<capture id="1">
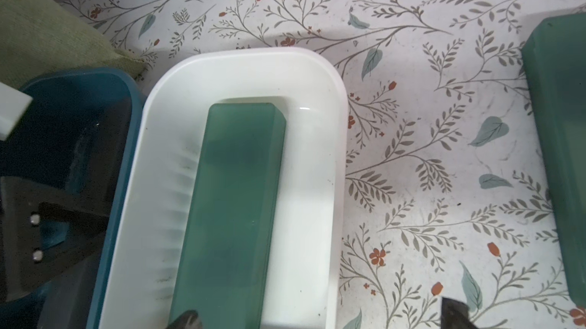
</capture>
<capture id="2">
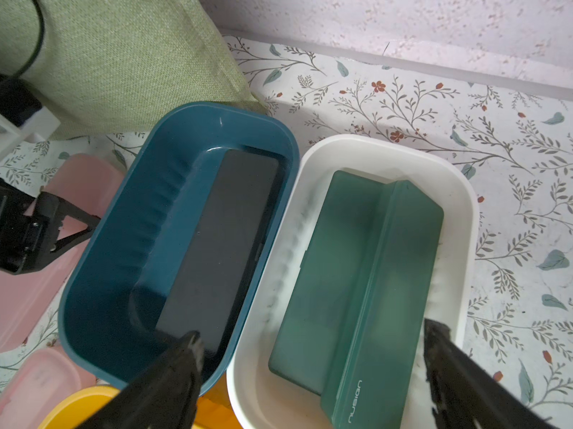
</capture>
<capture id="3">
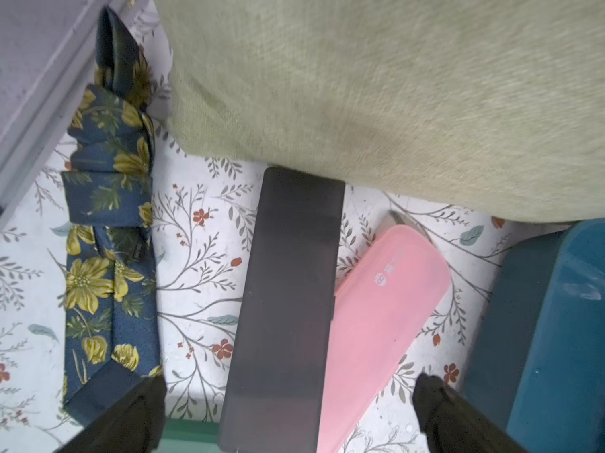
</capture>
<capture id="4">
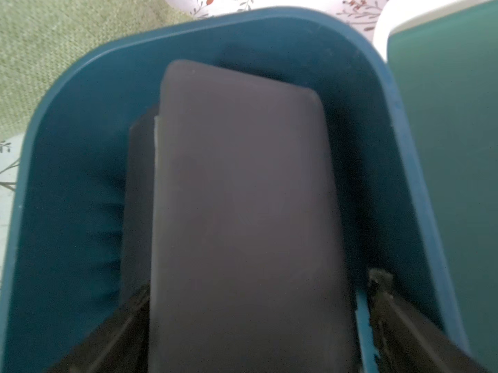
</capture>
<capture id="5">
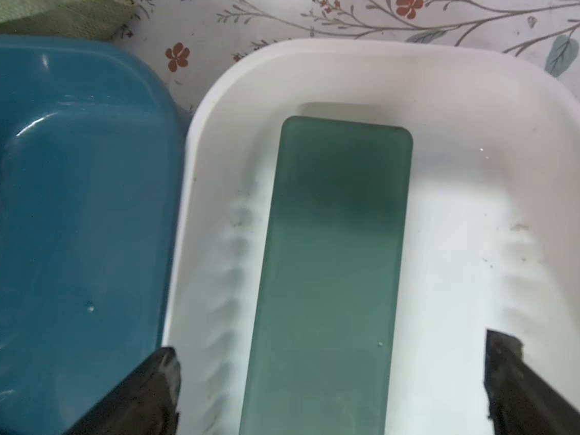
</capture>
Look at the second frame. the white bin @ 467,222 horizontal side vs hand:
Right
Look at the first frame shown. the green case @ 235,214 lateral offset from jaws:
Left by 0.073m
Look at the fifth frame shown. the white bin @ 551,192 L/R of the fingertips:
Right
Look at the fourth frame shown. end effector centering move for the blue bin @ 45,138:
Left by 0.113m, up by 0.045m
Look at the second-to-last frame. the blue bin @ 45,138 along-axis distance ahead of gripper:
0.047m
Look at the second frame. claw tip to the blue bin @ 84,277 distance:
0.243m
